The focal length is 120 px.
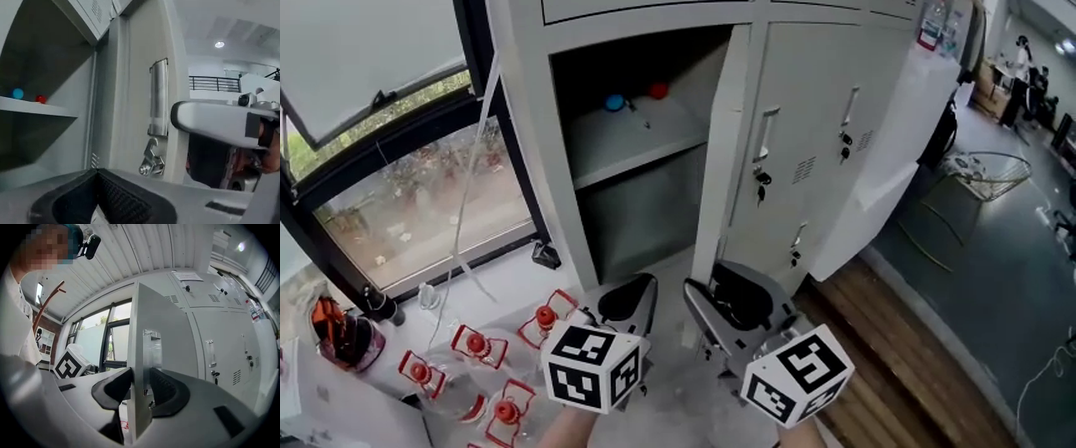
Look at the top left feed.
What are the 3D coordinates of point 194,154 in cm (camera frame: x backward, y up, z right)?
(-13.5, -4.6, 6.1)

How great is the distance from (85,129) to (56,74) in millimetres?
228

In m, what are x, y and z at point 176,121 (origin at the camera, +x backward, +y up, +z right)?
(-0.104, -0.008, 0.029)

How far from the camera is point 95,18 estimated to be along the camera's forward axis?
0.923ft

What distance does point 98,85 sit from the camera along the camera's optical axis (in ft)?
1.065

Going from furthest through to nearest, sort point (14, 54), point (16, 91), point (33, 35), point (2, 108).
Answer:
1. point (14, 54)
2. point (33, 35)
3. point (16, 91)
4. point (2, 108)

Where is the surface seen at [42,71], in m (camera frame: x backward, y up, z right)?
(-0.348, 0.160, -0.356)

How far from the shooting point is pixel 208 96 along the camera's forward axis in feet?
20.689

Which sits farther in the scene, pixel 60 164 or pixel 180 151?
pixel 60 164

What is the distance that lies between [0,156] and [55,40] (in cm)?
50.7

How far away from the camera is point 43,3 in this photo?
0.495ft

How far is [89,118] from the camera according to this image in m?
0.317

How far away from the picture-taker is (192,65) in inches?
259.55

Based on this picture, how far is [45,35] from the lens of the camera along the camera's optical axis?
262 millimetres

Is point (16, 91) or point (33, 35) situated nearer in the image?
point (16, 91)

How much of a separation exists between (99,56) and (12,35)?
12.23 inches

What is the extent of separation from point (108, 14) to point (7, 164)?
27.04 inches

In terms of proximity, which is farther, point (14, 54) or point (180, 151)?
point (14, 54)

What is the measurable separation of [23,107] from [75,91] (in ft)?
0.659

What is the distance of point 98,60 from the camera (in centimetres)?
33.1

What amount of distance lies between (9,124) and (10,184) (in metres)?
0.277

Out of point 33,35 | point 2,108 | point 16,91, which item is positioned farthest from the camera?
point 33,35

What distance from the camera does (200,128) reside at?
10.1 centimetres
